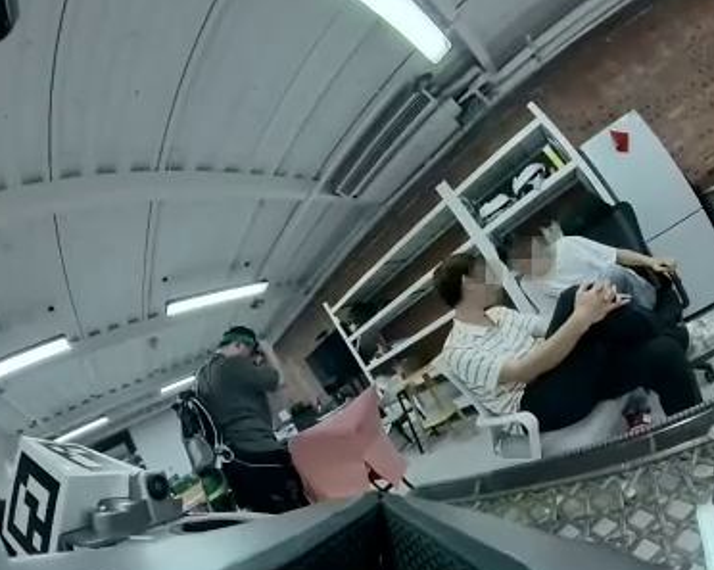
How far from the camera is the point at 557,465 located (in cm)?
30.2

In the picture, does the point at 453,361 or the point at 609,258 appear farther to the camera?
the point at 609,258

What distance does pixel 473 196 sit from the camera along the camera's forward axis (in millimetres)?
2575

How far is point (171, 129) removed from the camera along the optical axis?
1709mm

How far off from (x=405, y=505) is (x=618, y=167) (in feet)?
8.368

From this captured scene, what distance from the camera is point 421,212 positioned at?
10.764 ft

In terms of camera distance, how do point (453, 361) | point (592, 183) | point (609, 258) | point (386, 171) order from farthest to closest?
point (386, 171) > point (592, 183) > point (609, 258) > point (453, 361)

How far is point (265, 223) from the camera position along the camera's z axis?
10.124ft

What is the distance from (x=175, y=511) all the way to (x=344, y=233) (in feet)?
12.840

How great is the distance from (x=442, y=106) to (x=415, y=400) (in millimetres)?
2763

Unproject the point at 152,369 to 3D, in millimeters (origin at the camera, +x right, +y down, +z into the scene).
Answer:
(-3274, 1184, 4004)

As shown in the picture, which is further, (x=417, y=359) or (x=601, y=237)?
(x=417, y=359)

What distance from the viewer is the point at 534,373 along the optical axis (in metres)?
0.811

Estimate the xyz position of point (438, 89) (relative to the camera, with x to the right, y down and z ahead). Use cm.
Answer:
(70.9, -185.3, 251.1)

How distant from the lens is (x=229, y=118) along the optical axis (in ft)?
6.244

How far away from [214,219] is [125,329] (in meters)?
1.699

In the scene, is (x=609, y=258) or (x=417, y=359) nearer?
(x=609, y=258)

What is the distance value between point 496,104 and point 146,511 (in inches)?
139.06

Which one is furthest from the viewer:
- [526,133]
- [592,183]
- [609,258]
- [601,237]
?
[526,133]

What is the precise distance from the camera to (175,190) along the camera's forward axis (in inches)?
75.68

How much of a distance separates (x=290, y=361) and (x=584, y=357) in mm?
4983

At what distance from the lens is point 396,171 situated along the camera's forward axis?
3044 millimetres

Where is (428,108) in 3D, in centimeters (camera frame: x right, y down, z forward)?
(58.8, -155.9, 240.1)
